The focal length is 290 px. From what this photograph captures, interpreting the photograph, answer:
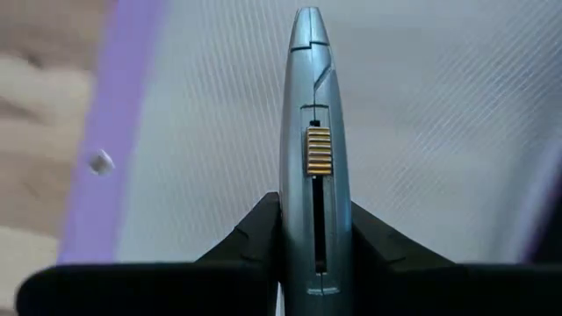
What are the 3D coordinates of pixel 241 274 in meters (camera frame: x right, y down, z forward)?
(-0.005, 0.014, 0.035)

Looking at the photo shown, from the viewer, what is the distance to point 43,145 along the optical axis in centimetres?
15.4

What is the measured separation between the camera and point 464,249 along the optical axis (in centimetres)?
15.3

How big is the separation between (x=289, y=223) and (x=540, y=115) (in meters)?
0.152

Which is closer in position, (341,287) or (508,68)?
(341,287)

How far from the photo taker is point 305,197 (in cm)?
7.7

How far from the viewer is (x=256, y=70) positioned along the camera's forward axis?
146mm

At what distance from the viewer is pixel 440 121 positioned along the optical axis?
0.146m

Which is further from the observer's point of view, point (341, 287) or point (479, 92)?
point (479, 92)

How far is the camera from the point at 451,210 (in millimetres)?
151

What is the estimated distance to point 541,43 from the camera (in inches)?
5.55

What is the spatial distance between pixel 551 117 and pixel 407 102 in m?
0.075

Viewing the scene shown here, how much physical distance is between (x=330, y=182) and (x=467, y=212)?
0.116 metres

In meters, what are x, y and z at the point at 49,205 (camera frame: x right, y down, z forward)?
(-0.129, 0.026, 0.157)

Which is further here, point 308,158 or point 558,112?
point 558,112

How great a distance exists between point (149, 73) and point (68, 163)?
0.068 metres

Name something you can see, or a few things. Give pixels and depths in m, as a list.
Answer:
- bag (421, 132): 0.147 m

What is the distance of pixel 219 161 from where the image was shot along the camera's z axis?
0.151 m
